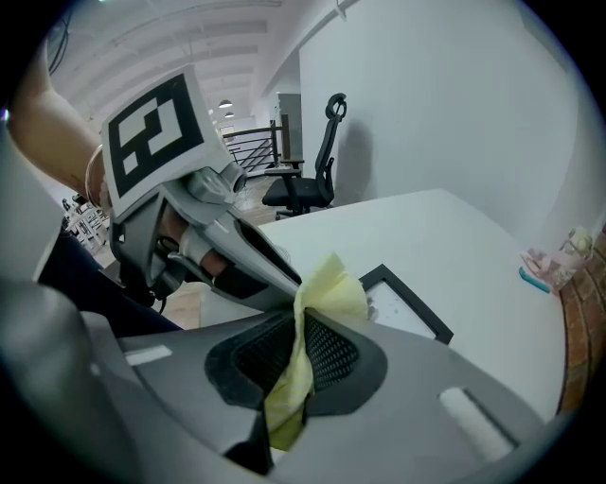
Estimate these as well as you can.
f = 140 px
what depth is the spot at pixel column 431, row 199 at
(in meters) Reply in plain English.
It's 0.33 m away.

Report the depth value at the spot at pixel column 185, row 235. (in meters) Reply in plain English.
Close to 0.07 m.

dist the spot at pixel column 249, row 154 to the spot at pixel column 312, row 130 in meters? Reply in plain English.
Around 2.35 m, point to point.

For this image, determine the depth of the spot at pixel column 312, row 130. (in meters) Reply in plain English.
1.56 m, roughly.

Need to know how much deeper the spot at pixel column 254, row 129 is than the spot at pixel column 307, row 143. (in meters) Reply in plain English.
Around 0.83 m, I think.

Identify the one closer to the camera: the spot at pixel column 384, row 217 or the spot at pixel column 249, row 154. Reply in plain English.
the spot at pixel column 384, row 217

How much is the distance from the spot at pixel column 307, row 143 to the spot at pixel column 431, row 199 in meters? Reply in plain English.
They're about 1.93 m apart.

